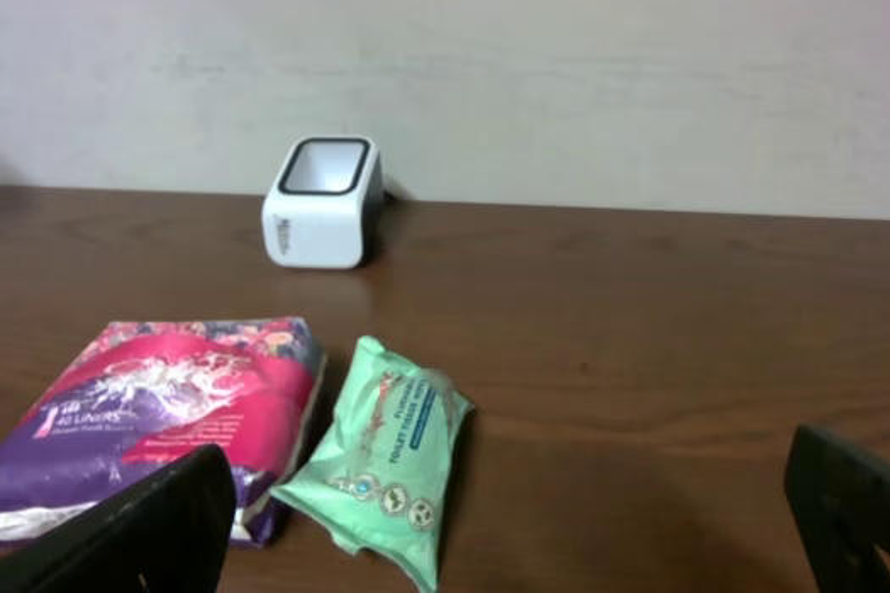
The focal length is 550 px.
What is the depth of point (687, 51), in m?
0.499
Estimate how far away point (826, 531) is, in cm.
8.5
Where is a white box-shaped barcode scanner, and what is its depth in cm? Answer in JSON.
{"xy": [326, 195], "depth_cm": 46.4}
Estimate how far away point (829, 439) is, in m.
0.085
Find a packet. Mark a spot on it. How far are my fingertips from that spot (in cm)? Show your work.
Where the fingertips would meet: at (495, 487), depth ~ 9.5 cm
Packet: at (368, 485), depth ~ 24.3 cm
Forward = object depth - fingertip depth = 24.3 - 9.5 = 14.8 cm
Right of the fingertips ~ -5.7 cm
Down from the fingertips ~ 5.4 cm
Straight-line distance = sqrt(forward**2 + right**2 + down**2) = sqrt(14.8**2 + (-5.7)**2 + 5.4**2) = 16.8 cm
